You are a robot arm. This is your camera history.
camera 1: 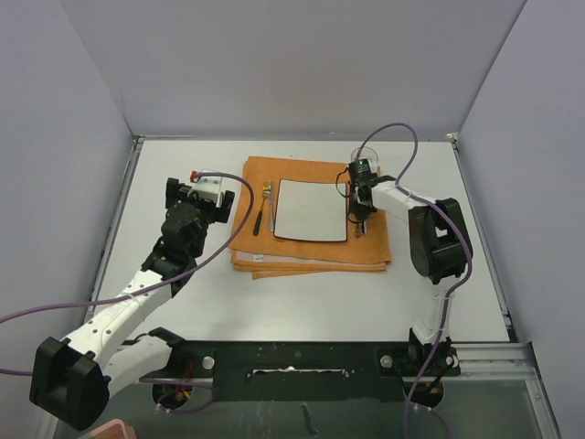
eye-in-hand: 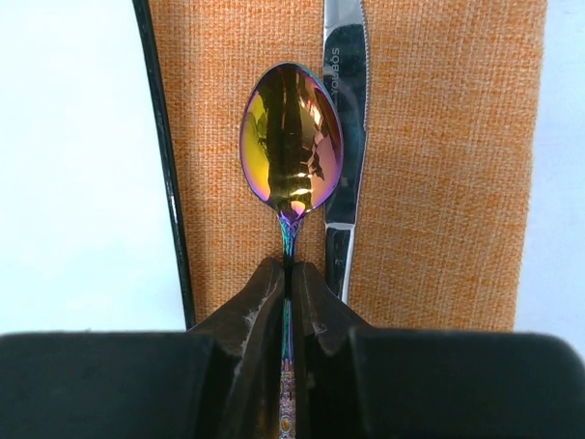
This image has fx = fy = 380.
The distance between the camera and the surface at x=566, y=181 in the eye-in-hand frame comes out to 149 mm.
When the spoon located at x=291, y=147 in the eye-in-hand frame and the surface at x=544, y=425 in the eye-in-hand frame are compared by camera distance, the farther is the spoon located at x=291, y=147 in the eye-in-hand frame.
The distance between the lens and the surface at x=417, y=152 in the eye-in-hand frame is 130 mm.
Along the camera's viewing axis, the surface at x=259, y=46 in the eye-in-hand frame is 124 mm out.
